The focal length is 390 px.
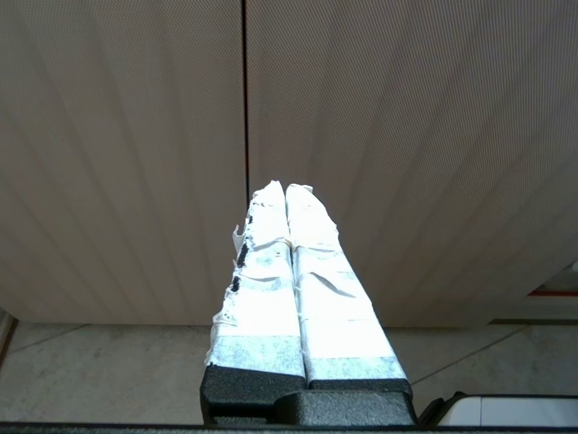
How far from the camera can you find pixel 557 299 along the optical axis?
72.3cm

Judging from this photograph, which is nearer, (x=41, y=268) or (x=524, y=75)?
(x=524, y=75)

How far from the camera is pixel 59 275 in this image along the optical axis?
52.0 cm

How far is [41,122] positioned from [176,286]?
31.5 cm

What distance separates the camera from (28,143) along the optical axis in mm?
316

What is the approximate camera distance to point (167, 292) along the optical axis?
1.877 feet

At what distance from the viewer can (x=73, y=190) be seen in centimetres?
36.9

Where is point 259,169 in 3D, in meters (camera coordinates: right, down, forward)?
(-0.027, -0.043, 0.358)

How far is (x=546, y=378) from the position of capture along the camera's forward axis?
2.457 ft

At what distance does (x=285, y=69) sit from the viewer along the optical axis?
0.273 meters

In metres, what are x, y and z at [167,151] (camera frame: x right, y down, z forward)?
(-0.106, -0.057, 0.332)

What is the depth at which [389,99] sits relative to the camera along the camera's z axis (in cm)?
30.1

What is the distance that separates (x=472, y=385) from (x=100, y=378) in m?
0.675

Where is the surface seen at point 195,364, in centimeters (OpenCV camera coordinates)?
(-17.4, 27.4, 71.1)

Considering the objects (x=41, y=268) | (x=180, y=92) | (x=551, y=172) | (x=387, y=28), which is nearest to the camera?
(x=387, y=28)

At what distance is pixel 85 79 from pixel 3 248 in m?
0.316

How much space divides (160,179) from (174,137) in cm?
6.0

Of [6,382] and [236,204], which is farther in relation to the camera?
[6,382]

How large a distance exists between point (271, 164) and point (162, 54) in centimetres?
13.3

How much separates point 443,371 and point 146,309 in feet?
1.791

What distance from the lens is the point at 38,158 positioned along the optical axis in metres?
0.331

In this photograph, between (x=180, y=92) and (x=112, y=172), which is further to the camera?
(x=112, y=172)

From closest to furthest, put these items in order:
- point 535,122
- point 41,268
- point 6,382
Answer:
point 535,122 < point 41,268 < point 6,382
